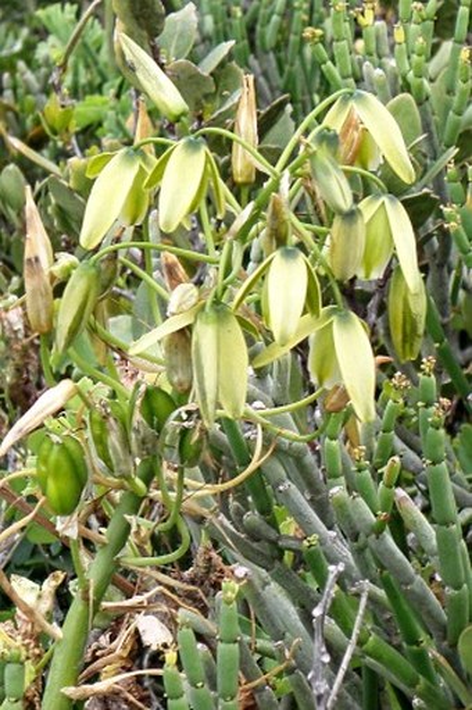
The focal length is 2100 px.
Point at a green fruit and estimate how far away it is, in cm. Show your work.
Position in the image: (61, 473)
Edges: (60, 439), (64, 514)
Size in pixels = √((64 - 60)² + (514 - 439)²) = 75 px
Actual size ≈ 1.7 cm
Distance from the camera = focal length · actual size / size in pixels = 2100 · 1.7 / 75 = 47.6 cm
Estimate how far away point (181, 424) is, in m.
0.479
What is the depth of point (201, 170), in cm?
46.4
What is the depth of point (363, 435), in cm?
57.3
